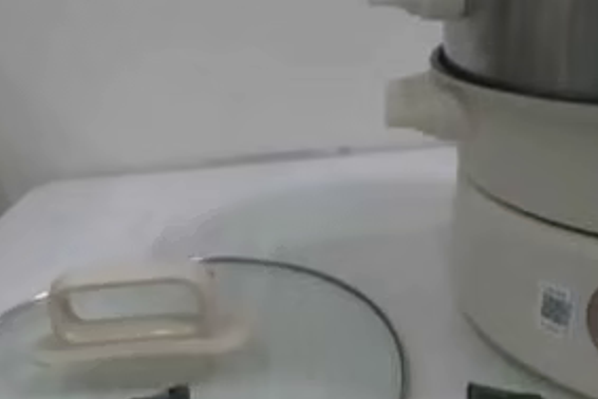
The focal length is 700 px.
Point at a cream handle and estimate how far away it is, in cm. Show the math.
Location: (83, 332)
Opposite edges: (49, 309), (211, 297)
Size in pixels = √((211 − 49)² + (309 − 297)²) = 162 px
Physical size ≈ 8.7 cm
Distance = focal length × physical size / size in pixels = 700 × 8.7 / 162 = 37.6 cm
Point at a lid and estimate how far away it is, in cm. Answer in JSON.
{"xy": [290, 372], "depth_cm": 37.9}
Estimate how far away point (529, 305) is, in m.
0.331
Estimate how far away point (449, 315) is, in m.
0.420
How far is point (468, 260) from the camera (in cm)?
38.2
